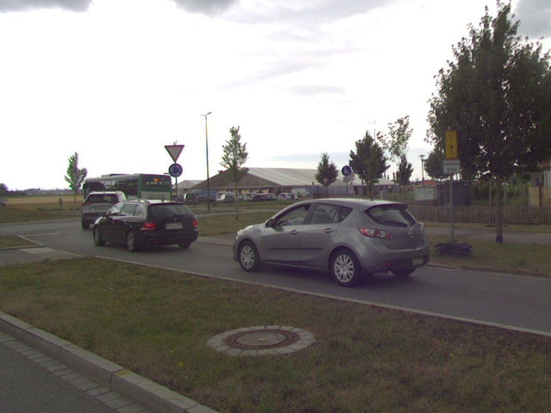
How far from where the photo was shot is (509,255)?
1177 cm

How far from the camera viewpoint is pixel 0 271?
11.7 m

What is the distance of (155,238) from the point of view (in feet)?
45.9

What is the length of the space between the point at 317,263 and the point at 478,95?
24.7 ft

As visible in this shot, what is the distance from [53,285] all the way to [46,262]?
12.0 feet

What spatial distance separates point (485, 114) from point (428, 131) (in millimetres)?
2149

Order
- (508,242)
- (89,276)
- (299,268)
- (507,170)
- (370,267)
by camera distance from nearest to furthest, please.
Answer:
(370,267)
(299,268)
(89,276)
(507,170)
(508,242)

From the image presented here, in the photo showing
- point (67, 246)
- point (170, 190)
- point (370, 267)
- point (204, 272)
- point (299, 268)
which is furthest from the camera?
point (170, 190)

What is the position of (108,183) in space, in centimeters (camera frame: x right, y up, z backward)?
(-1292, 181, -4273)

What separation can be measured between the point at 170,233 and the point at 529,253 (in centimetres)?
945

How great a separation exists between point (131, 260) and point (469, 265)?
8.16 metres

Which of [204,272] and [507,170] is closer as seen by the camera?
[204,272]

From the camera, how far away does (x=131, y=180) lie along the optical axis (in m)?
38.6

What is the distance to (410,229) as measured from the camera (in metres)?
8.17

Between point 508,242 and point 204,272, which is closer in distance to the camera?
point 204,272

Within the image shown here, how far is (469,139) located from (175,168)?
13003 mm

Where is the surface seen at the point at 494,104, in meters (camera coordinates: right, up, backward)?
(5.64, 2.55, -12.57)

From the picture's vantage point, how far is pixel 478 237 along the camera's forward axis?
17.6 metres

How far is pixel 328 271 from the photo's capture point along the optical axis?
28.5 feet

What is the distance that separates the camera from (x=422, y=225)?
8412mm

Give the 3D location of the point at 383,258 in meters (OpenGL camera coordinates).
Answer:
(1.70, -0.80, -7.95)

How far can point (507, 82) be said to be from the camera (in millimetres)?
14494

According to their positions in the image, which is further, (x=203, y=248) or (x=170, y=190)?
(x=170, y=190)
